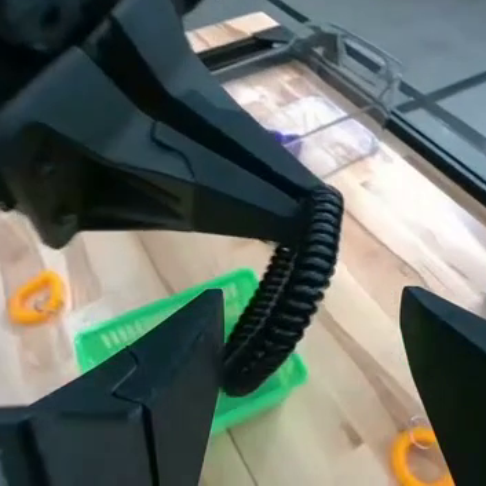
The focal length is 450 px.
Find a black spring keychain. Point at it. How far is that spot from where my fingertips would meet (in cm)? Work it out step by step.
Where the fingertips would meet: at (322, 311), depth: about 10.9 cm
Black spring keychain: at (288, 285), depth: about 10.3 cm
Forward = object depth - fingertip depth = 10.3 - 10.9 = -0.6 cm
Right of the fingertips: about -0.8 cm
Down from the fingertips: about -0.7 cm
Straight-line distance = sqrt(forward^2 + right^2 + down^2) = sqrt((-0.6)^2 + (-0.8)^2 + (-0.7)^2) = 1.2 cm
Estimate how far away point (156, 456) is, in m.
0.060
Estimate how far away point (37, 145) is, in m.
0.097
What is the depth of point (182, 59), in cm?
11.9
